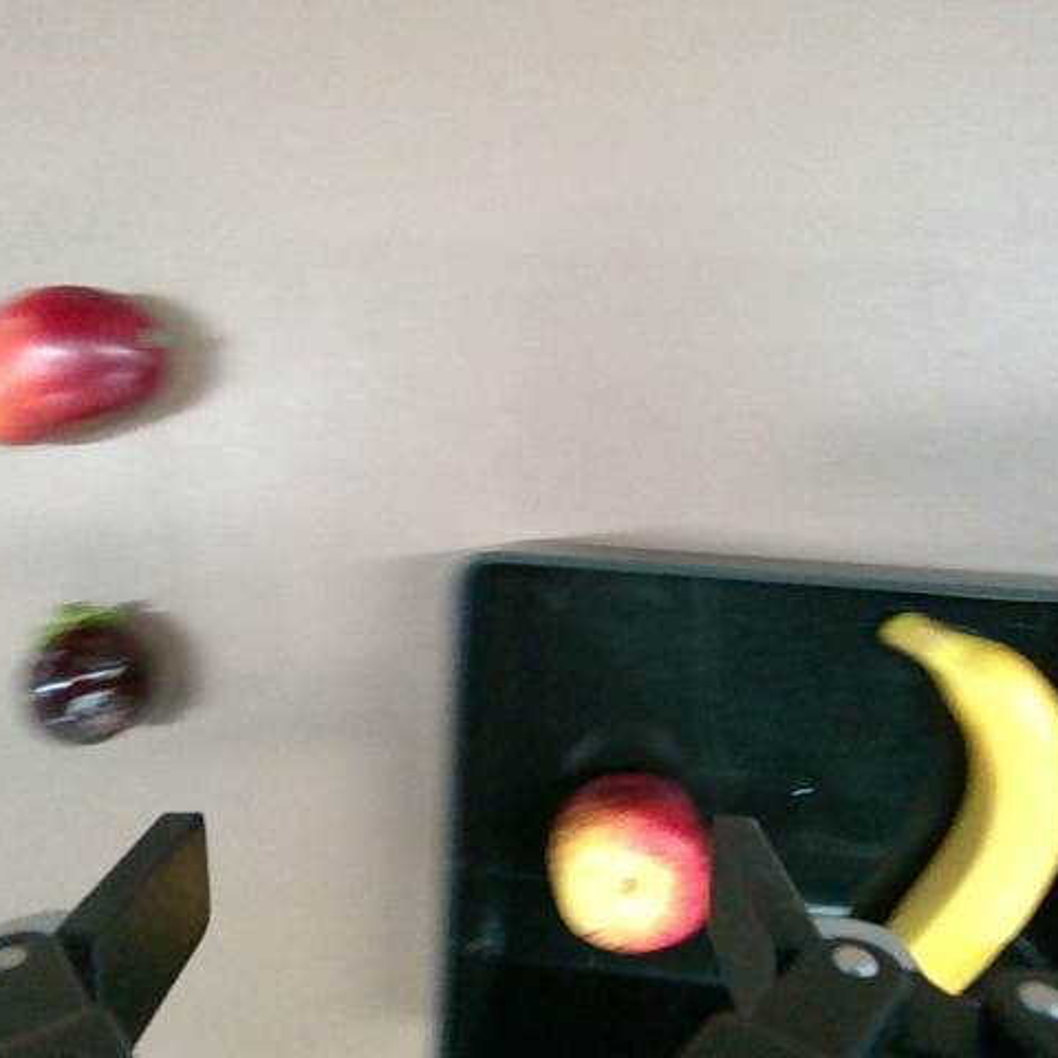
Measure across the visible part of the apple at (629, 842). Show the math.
Real size ~ 7.9 cm
Edge pixels: (629, 772), (629, 953)
Apparent size = 953 - 772 = 181 px
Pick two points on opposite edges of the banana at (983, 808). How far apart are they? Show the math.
Real size ~ 14.7 cm
Edge pixels: (977, 635), (989, 963)
Apparent size = sqrt((989 - 977)**2 + (963 - 635)**2) = 328 px
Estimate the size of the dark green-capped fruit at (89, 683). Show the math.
Real size ~ 6.6 cm
Edge pixels: (89, 607), (89, 743)
Apparent size = 743 - 607 = 136 px
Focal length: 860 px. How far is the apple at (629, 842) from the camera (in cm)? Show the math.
Depth = focal length * real size / apparent size = 860 * 7.9 / 181 = 37.5 cm
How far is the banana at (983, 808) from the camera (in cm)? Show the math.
Depth = focal length * real size / apparent size = 860 * 14.7 / 328 = 38.5 cm
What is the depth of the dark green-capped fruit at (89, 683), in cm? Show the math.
Depth = focal length * real size / apparent size = 860 * 6.6 / 136 = 41.7 cm
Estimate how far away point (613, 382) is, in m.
0.40
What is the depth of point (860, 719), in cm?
41.2
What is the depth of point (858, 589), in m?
0.40
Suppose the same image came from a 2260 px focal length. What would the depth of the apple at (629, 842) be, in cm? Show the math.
Depth = focal length * real size / apparent size = 2260 * 7.9 / 181 = 98.6 cm
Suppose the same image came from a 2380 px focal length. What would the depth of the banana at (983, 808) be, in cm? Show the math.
Depth = focal length * real size / apparent size = 2380 * 14.7 / 328 = 106.7 cm
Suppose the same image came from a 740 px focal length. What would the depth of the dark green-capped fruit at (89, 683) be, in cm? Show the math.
Depth = focal length * real size / apparent size = 740 * 6.6 / 136 = 35.9 cm
